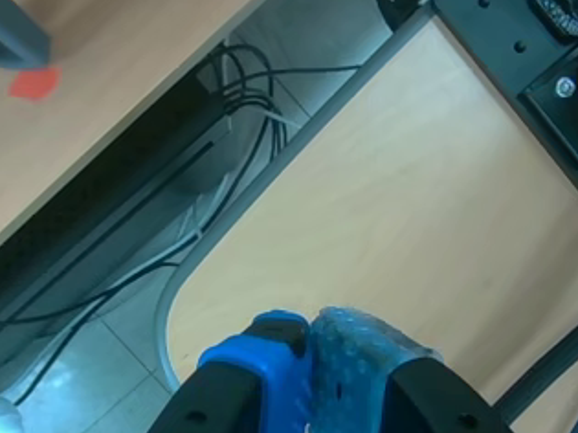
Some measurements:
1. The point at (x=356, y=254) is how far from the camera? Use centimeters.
40.0 centimeters
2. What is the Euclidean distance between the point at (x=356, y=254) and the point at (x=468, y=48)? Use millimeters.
122 millimeters
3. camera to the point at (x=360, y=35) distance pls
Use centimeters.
112.6 centimeters
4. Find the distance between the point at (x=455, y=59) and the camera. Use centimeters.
40.4 centimeters
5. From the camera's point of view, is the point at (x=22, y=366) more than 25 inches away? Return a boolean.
true
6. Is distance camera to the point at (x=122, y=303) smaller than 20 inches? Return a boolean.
false
